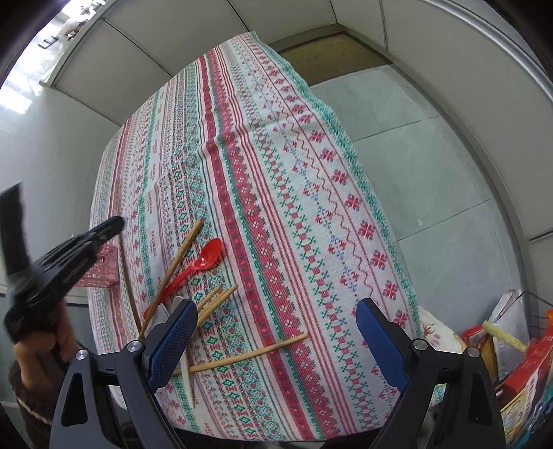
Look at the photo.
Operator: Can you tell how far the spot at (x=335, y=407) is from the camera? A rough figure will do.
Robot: 0.16m
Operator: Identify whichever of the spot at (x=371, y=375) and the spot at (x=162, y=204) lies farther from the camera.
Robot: the spot at (x=162, y=204)
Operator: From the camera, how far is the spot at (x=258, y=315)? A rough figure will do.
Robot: 0.20m
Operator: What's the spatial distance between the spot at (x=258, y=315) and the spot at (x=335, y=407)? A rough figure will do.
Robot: 0.13m
